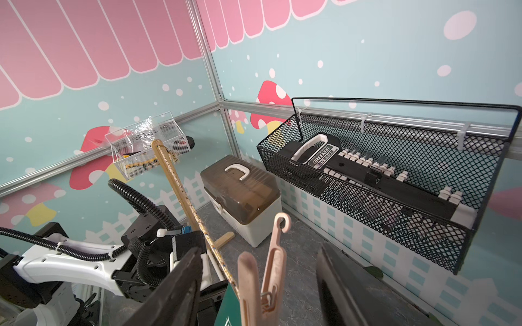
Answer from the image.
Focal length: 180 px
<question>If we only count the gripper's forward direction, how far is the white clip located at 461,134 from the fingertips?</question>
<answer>18.3cm or so.</answer>
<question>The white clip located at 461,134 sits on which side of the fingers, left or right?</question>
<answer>Should be right.</answer>
